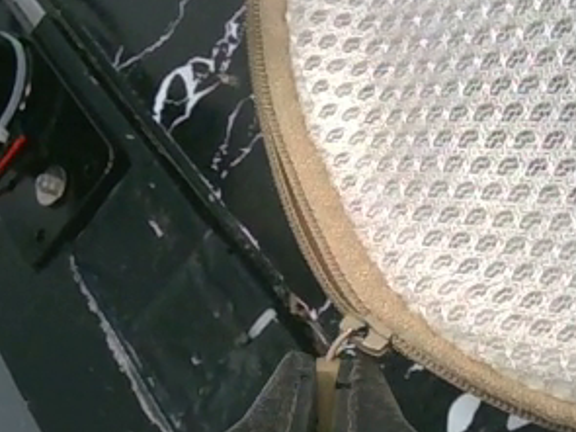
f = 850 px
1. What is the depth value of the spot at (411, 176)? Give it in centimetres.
14.6 cm
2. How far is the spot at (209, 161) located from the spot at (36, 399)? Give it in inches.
5.2 in
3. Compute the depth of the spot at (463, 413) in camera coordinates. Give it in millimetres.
261 mm
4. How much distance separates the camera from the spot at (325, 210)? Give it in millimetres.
146 mm
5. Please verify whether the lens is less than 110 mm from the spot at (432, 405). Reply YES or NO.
NO
